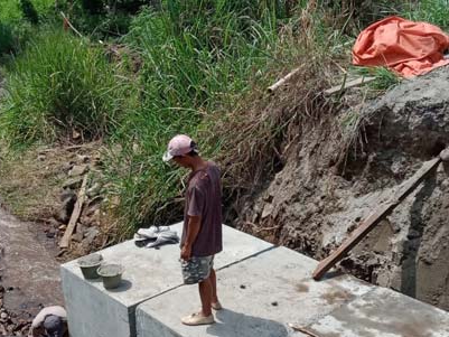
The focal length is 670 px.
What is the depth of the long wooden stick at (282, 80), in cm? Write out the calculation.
Endpoints: (267, 91), (303, 66)
Actual size ≈ 43.1 cm
Size in pixels = √((303 − 267)² + (91 − 66)²) = 44 px
Depth = focal length × actual size ÷ size in pixels = 670 × 43.1 ÷ 44 = 656.3 cm
